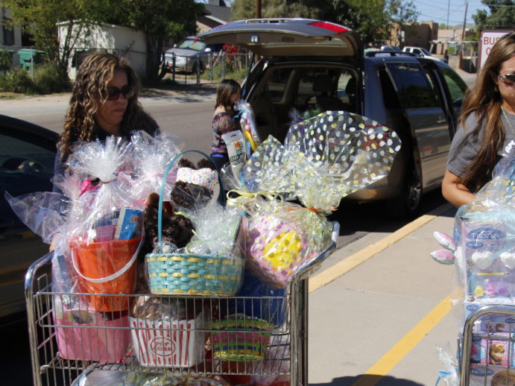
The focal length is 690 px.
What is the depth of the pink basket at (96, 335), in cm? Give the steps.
Edges: (55, 338), (130, 338)
Actual size ~ 28.3 cm
Apparent size = 130 - 55 = 75 px
Depth = focal length * actual size / apparent size = 690 * 28.3 / 75 = 260.4 cm
